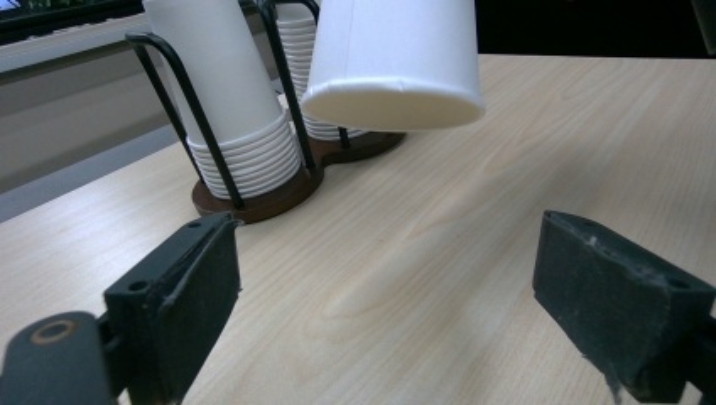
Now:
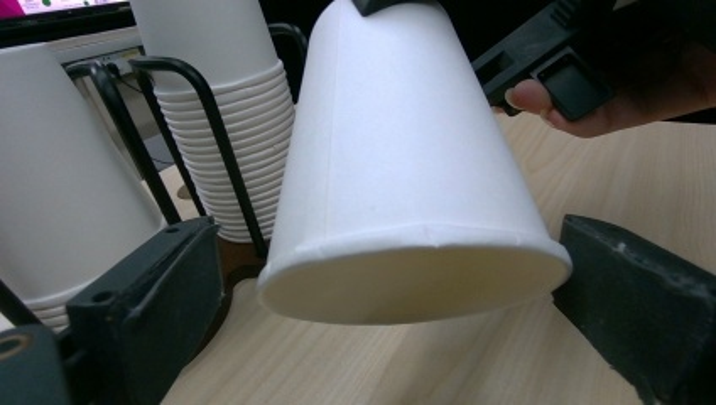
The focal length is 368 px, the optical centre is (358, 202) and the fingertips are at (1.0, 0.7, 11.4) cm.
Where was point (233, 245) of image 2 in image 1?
[322, 142]
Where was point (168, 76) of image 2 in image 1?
[291, 8]
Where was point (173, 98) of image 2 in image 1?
[292, 25]
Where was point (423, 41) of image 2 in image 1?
out of view
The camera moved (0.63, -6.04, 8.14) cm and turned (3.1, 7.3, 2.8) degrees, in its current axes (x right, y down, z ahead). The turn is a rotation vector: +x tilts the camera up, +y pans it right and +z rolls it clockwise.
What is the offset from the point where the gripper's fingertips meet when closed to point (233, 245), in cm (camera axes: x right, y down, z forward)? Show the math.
Same point in image 1: (322, 142)
Lens distortion: small
Without the rotation = (322, 142) rotated by (-3.1, -7.3, -2.8) degrees = (272, 164)
Disparity in y = 164 − 245 = -81 px
Pixels from centre = 164 − 202 = -38 px
Depth = (focal length × move down − pixels from centre × move ahead) ÷ disparity = (368 × (-6.04) − (-38) × 8.14) ÷ (-81) = (-2222.72 − (-309.32)) ÷ (-81) = -1913.4 ÷ (-81) = 23.6 cm
Right of the camera = (x − centre x) × depth ÷ focal length = (233 − 358) × 23.6 ÷ 368 = -8.0 cm
Down from the camera = (y − centre y) × depth ÷ focal length = (245 − 202) × 23.6 ÷ 368 = 2.8 cm
Offset = (right, down, depth) − fingertips = (-8.0, 2.8, 23.6) − (1.0, 0.7, 11.4) = (-9.0, 2.1, 12.2) cm
Between the fingers? no
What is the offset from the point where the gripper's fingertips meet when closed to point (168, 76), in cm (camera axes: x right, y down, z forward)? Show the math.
Same point in image 1: (291, 8)
Lens distortion: small
Without the rotation = (291, 8) rotated by (-3.1, -7.3, -2.8) degrees = (235, 31)
Disparity in x = 235 − 168 = 67 px
Pixels from centre = 235 − 358 = -123 px
Depth = (focal length × move right − pixels from centre × move ahead) ÷ disparity = (368 × 0.63 − (-123) × 8.14) ÷ 67 = (231.84 − (-1001.22)) ÷ 67 = 1233.06 ÷ 67 = 18.4 cm
Right of the camera = (x − centre x) × depth ÷ focal length = (168 − 358) × 18.4 ÷ 368 = -9.5 cm
Down from the camera = (y − centre y) × depth ÷ focal length = (76 − 202) × 18.4 ÷ 368 = -6.3 cm
Offset = (right, down, depth) − fingertips = (-9.5, -6.3, 18.4) − (1.0, 0.7, 11.4) = (-10.5, -7.0, 7.0) cm
Between the fingers? no
